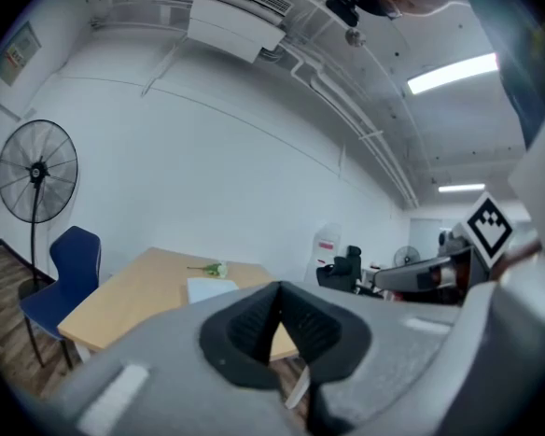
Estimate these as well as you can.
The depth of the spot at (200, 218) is 113.7 centimetres.
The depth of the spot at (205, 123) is 112.0 centimetres.
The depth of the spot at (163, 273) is 64.8 centimetres.
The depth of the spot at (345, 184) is 211.9 centimetres.
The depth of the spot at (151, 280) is 52.9 centimetres.
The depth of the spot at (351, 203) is 219.3 centimetres.
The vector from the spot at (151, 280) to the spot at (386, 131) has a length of 409.6 centimetres.
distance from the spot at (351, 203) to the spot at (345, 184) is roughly 35.0 centimetres
